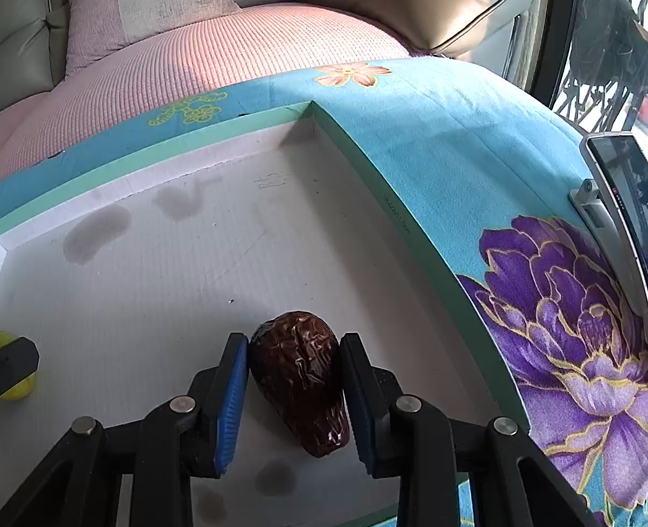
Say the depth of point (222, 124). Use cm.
About 20.3 cm.
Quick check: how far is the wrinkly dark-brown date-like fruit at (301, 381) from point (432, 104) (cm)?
About 26.4 cm.
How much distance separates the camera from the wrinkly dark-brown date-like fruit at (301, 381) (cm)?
About 10.7 cm.
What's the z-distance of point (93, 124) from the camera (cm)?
About 31.4 cm.
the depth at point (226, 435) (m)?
About 0.073 m.
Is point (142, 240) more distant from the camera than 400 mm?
No.
